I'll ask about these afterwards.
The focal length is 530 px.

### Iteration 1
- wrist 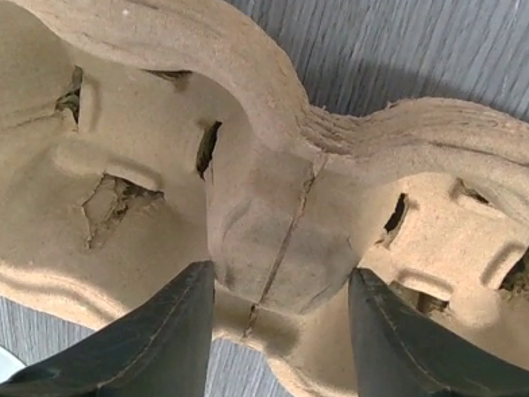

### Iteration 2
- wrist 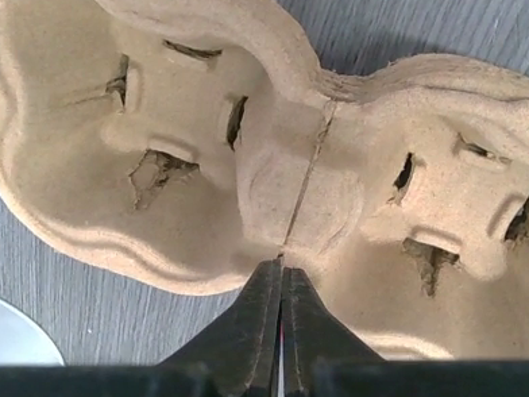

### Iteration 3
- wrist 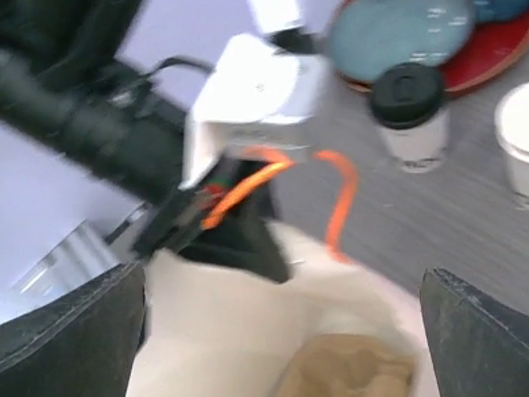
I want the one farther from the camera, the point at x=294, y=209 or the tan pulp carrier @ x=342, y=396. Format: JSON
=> {"result": "point at x=294, y=209"}
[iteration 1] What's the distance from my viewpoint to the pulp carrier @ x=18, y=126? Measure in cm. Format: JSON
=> {"result_cm": 15.1}
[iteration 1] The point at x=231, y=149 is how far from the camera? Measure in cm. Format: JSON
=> {"result_cm": 14.0}
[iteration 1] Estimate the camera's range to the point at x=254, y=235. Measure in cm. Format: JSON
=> {"result_cm": 12.8}
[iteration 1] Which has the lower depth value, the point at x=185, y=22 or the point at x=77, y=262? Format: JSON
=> {"result": "point at x=185, y=22"}
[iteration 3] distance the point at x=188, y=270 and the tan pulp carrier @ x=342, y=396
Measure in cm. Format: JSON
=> {"result_cm": 20.2}
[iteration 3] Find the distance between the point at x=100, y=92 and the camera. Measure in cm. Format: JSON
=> {"result_cm": 25.9}
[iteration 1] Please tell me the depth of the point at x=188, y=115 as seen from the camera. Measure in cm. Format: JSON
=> {"result_cm": 15.5}
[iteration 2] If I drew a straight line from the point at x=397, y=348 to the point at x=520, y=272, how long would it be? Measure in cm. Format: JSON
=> {"result_cm": 5.2}
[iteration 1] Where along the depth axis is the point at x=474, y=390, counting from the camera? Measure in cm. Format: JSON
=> {"result_cm": 6.2}
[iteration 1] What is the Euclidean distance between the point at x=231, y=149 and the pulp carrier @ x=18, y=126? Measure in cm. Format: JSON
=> {"result_cm": 6.1}
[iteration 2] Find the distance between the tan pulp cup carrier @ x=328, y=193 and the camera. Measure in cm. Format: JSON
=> {"result_cm": 15.0}
